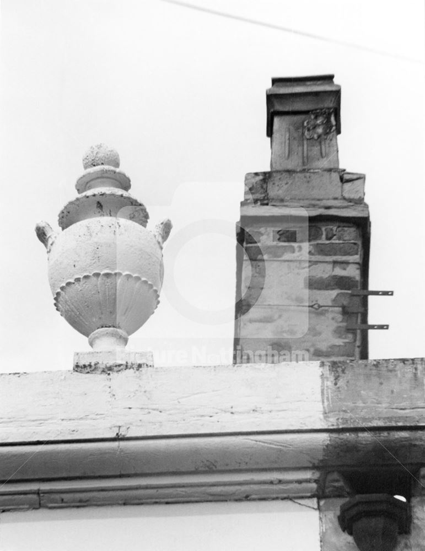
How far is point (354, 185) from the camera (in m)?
5.37
